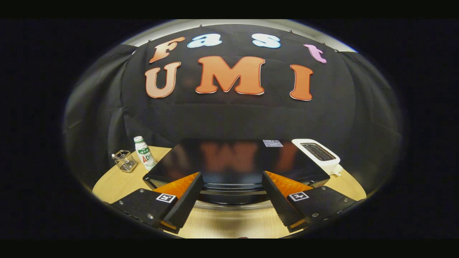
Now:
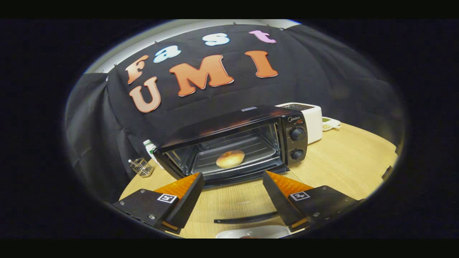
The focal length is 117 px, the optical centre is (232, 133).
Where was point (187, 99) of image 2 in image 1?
[202, 98]
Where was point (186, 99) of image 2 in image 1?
[201, 97]
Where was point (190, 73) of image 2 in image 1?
[219, 70]
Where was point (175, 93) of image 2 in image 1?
[193, 87]
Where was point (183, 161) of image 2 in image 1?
hidden
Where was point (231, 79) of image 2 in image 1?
[261, 91]
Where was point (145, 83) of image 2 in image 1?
[166, 66]
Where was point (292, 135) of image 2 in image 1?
hidden
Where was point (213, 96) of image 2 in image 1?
[231, 104]
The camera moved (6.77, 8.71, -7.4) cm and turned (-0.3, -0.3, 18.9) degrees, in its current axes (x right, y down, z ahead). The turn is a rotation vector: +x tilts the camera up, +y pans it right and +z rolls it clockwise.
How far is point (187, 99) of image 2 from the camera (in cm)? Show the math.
Match in image 1: (202, 98)
Lens distortion: too large to triangulate
Estimated depth: about 70.4 cm
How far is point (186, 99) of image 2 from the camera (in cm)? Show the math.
Match in image 1: (201, 97)
Lens distortion: too large to triangulate
Estimated depth: about 70.3 cm
